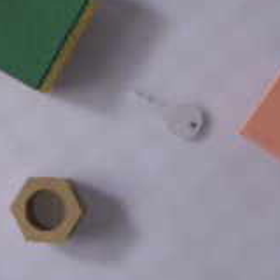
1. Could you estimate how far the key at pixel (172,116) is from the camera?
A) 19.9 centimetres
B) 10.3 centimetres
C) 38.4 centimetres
C) 38.4 centimetres
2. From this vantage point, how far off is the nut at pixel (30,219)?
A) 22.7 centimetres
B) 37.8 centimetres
B) 37.8 centimetres
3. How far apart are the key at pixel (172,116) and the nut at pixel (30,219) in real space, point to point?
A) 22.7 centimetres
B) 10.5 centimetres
B) 10.5 centimetres
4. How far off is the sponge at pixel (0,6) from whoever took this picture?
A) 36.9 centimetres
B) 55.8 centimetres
A) 36.9 centimetres
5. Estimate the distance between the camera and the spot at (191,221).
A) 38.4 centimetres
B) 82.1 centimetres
A) 38.4 centimetres
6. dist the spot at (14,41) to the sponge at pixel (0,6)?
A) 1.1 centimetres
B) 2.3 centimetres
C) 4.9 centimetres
B) 2.3 centimetres
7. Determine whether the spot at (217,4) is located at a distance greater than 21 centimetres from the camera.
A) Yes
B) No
A) Yes
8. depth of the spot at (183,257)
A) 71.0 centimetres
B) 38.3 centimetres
B) 38.3 centimetres
